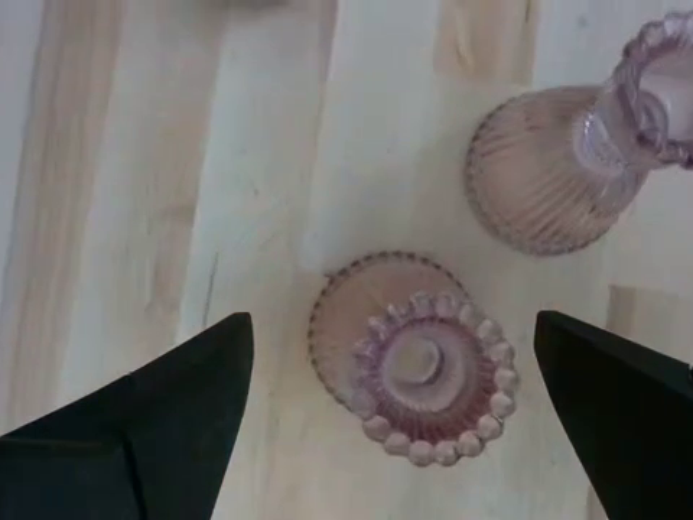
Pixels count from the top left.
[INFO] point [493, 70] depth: 20 centimeters
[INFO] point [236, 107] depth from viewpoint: 20 centimeters
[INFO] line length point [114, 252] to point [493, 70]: 18 centimeters
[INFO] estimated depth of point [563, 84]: 20 centimeters
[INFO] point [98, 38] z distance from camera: 20 centimeters
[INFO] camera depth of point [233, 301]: 19 centimeters
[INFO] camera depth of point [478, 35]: 20 centimeters
